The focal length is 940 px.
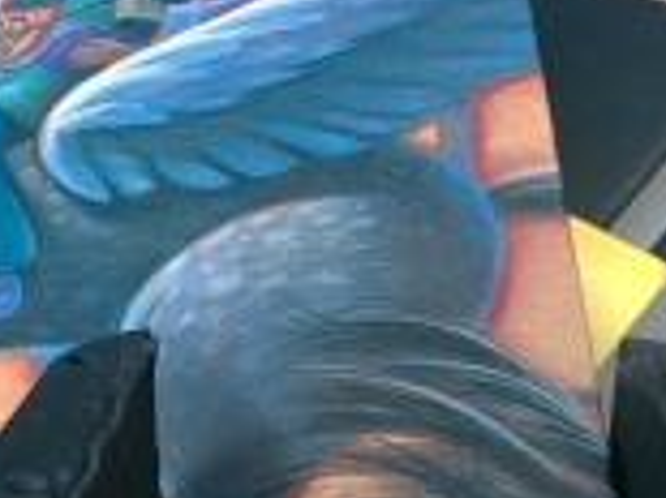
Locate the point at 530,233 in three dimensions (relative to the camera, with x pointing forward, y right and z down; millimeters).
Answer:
(102, 21, -1)

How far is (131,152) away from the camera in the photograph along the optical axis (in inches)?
5.02

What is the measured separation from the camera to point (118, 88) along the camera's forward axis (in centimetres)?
13.8

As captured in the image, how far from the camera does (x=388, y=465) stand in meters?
0.089

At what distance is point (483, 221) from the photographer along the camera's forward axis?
0.340ft

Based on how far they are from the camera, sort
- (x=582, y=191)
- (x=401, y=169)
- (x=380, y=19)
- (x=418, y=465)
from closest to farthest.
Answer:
(x=418, y=465) < (x=401, y=169) < (x=380, y=19) < (x=582, y=191)

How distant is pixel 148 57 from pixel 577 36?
82 millimetres

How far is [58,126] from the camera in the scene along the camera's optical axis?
137 millimetres

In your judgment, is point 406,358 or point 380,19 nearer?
point 406,358

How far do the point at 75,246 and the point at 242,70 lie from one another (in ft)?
0.112

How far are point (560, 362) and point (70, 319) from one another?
0.056 m

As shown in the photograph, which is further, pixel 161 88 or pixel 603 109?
pixel 603 109

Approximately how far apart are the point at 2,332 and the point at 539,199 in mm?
66

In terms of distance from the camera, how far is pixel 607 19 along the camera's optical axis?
0.180m

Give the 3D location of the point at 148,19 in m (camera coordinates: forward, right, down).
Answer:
(0.146, -0.028, -0.035)

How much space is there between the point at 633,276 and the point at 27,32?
0.338 ft

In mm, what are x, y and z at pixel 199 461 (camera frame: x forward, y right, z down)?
(94, -14, 22)

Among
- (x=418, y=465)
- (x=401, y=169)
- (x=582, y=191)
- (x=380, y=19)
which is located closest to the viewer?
(x=418, y=465)

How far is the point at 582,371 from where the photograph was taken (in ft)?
0.299

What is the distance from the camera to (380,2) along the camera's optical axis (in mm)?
134

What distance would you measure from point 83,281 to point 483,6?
0.063 meters

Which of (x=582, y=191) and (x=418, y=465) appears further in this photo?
(x=582, y=191)

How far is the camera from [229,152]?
0.397 feet
